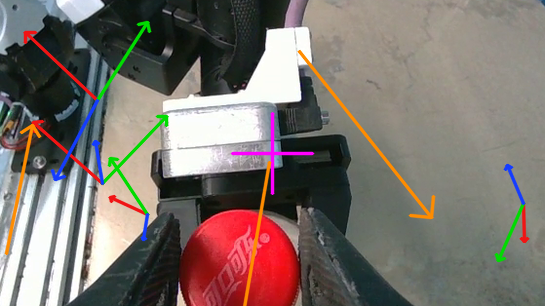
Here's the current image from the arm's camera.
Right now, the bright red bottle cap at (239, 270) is 1 cm from the gripper tips.
